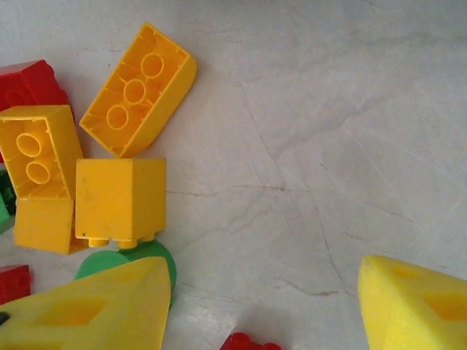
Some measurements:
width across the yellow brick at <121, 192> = 4 cm.
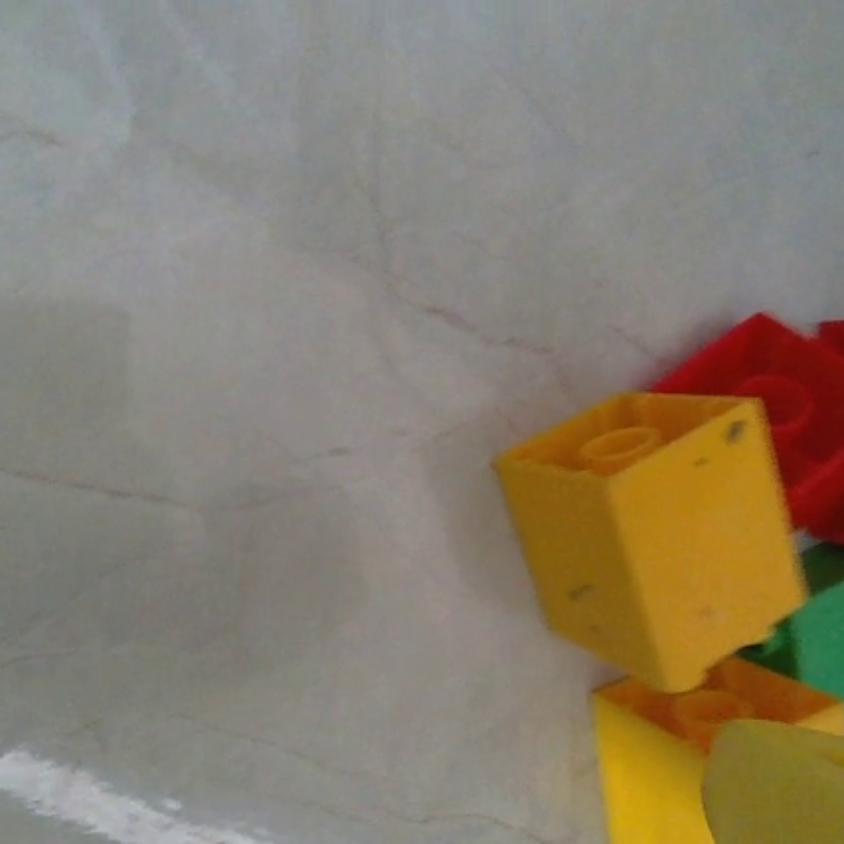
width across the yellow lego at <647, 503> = 4 cm.
